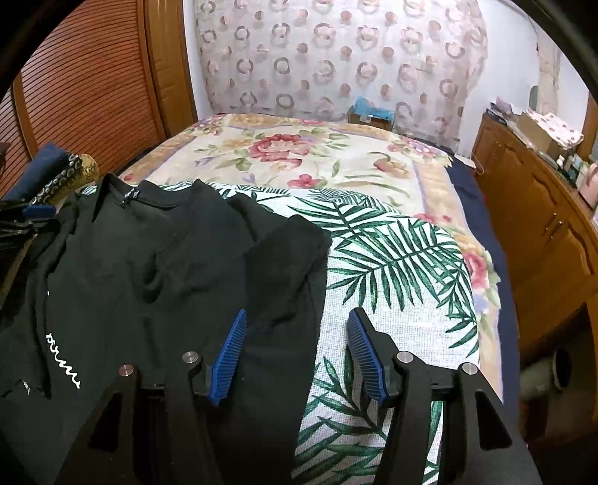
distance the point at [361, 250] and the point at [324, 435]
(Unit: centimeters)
12.3
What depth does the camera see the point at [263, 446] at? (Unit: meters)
0.081
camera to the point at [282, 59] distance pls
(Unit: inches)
49.2
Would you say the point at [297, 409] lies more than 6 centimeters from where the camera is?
Yes
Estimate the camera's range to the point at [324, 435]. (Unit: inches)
3.4
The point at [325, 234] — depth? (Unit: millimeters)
169
